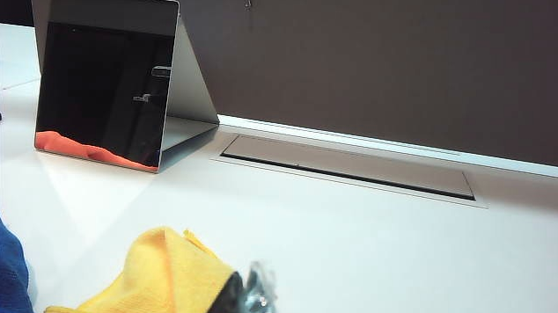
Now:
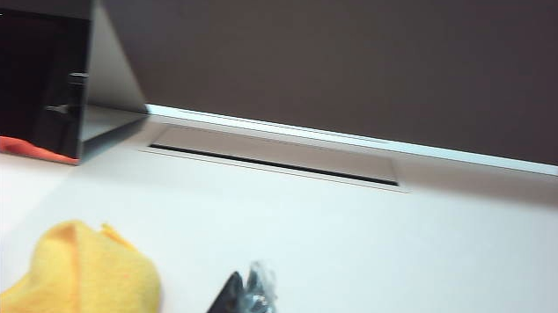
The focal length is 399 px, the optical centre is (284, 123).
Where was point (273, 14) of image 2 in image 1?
[341, 25]
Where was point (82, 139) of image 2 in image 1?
[162, 148]
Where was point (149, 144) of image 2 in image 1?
[220, 153]
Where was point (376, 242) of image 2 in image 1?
[457, 261]
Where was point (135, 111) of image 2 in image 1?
[207, 121]
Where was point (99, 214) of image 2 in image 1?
[180, 220]
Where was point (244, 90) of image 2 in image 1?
[311, 100]
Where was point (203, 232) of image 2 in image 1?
[278, 243]
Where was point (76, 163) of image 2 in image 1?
[155, 172]
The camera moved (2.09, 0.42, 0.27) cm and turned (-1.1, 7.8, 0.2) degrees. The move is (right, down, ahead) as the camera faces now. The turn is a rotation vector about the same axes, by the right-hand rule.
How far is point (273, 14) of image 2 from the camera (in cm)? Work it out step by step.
In image 1: (341, 25)
Lens distortion: small
With the camera's turn undone = (341, 25) rotated by (1.1, -7.8, -0.2) degrees = (286, 18)
Parallax in x = 286 - 273 = 13 px
Pixels from centre = 286 - 284 = 2 px
Depth = (focal length · move right - pixels from centre · move ahead) / parallax = (399 · 2.09 - 2 · 0.27) / 13 = (833.91 - 0.54) / 13 = 833.37 / 13 = 64.1 cm
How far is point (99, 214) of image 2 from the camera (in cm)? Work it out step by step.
In image 1: (180, 220)
Lens distortion: small
With the camera's turn undone = (180, 220) rotated by (1.1, -7.8, -0.2) degrees = (120, 217)
Parallax in x = 120 - 99 = 21 px
Pixels from centre = 120 - 284 = -164 px
Depth = (focal length · move right - pixels from centre · move ahead) / parallax = (399 · 2.09 - (-164) · 0.27) / 21 = (833.91 - (-44.28)) / 21 = 878.19 / 21 = 41.8 cm
